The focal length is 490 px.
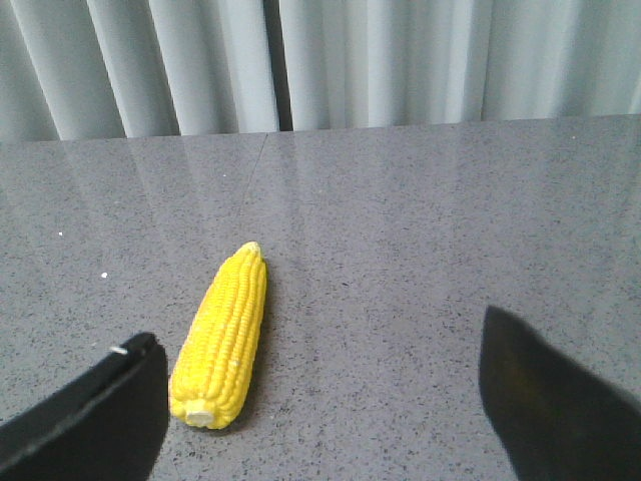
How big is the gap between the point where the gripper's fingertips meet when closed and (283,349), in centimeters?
27.5

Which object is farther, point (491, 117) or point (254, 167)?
point (491, 117)

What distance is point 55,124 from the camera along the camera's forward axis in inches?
30.10

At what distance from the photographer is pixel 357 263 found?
18.39 inches

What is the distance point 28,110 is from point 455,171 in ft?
2.149

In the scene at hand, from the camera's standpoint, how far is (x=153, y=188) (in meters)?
0.623

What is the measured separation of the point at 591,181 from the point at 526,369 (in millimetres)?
544

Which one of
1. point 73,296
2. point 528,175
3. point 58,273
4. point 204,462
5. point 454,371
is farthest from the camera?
point 528,175

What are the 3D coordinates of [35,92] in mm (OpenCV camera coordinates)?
(-432, -209, 764)

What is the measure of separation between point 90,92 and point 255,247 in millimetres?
478

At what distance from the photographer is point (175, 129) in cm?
79.4

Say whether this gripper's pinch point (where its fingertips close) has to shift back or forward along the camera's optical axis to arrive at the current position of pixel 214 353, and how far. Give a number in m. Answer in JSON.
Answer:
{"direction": "forward", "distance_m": 0.204}

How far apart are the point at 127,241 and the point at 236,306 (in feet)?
0.729

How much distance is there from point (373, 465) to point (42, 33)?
0.707 metres

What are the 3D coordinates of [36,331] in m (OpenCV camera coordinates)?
(-0.234, 0.085, 0.415)

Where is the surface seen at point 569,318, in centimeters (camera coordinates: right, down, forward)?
(19.7, 7.0, 38.8)

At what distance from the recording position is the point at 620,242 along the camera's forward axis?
0.464 meters

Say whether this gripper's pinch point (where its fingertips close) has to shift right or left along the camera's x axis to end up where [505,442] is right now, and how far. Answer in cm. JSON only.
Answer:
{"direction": "right", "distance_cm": 3.7}

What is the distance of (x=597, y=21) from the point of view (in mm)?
662

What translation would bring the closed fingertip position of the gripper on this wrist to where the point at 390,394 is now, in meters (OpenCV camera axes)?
(0.047, 0.082, 0.224)

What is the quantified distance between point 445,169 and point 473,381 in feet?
1.067

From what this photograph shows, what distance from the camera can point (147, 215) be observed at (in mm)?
568

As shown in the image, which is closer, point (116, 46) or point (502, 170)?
point (502, 170)

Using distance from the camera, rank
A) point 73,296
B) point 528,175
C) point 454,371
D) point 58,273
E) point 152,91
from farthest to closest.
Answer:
1. point 152,91
2. point 528,175
3. point 58,273
4. point 73,296
5. point 454,371

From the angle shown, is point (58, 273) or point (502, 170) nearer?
point (58, 273)

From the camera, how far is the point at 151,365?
10.5 centimetres

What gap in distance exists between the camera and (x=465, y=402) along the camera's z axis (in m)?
0.331
